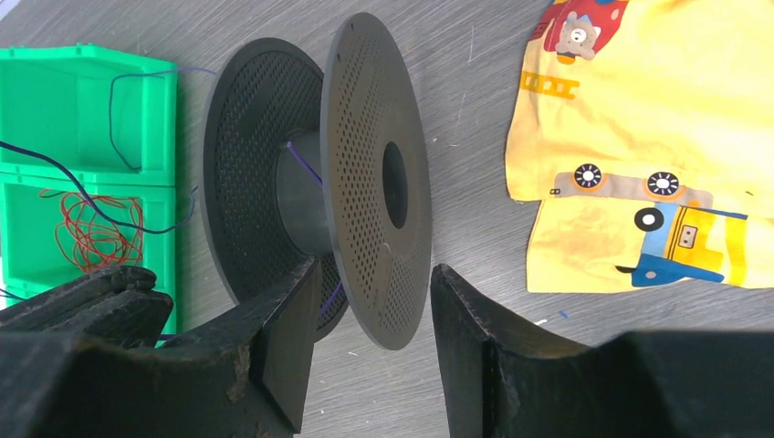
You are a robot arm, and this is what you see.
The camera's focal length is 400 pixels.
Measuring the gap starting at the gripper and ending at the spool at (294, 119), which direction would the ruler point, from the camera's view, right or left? left
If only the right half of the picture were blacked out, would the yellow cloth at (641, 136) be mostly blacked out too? yes
